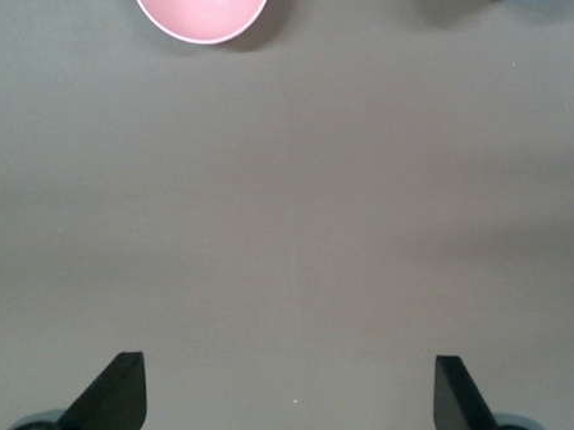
is the spot at (223, 96) further away than 48 in from cam
Write 1 for yes and 0 for no.

0

Is distance camera to the spot at (497, 403) smaller than 40 in? Write 1 for yes and 0 for no.

1

Need depth of the spot at (74, 30) from the camera. Answer in inches. Reply in plain English.

I'd estimate 21.1 in.

what is distance of the spot at (460, 319) to the camera
Answer in inches. Reply in plain English.

Approximately 22.6 in.

For the spot at (276, 324) and the spot at (493, 59), whose distance to the camera is larger? Reply in plain English.

The more distant is the spot at (276, 324).

If I'm looking through this camera, how far away is the spot at (154, 100)? Answer in inches. Reply in plain English.

21.5 in or so.

